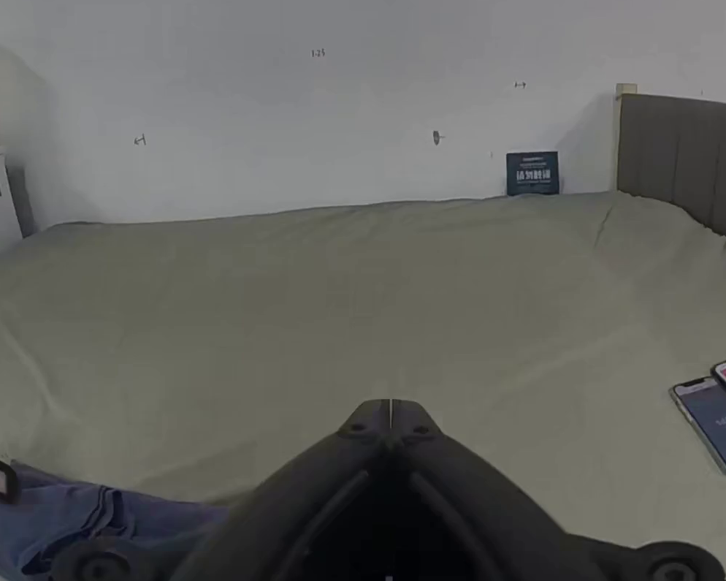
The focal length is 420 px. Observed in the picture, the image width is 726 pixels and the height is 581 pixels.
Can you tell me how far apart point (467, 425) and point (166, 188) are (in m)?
1.241

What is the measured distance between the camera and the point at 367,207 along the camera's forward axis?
1163 mm

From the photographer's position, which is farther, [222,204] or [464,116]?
[222,204]

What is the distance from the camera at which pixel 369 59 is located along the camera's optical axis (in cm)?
107.2

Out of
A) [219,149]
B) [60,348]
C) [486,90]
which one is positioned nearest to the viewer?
[60,348]

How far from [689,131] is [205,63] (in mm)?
1358

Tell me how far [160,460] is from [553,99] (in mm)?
1308

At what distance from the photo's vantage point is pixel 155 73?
3.625 feet

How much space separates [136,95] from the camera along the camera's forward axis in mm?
1138

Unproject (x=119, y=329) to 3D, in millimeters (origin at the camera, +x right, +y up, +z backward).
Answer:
(-407, -78, -625)

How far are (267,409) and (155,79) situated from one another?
117.0cm

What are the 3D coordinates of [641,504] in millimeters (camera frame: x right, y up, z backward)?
(242, -205, -291)

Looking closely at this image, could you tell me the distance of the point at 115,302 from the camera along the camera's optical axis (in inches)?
28.19

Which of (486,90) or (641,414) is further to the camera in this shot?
(486,90)

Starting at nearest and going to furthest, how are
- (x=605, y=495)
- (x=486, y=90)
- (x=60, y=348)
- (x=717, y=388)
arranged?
(x=605, y=495) < (x=717, y=388) < (x=60, y=348) < (x=486, y=90)

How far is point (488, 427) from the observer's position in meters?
0.411

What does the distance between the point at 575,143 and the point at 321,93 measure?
2.692 feet

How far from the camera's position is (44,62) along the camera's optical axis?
42.53 inches

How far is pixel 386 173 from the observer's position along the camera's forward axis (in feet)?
4.004

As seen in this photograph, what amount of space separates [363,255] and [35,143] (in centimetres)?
140.8

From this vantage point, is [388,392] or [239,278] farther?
[239,278]

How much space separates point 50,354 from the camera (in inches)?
22.06

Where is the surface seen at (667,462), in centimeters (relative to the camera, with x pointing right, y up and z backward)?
(29.2, -18.4, -31.7)
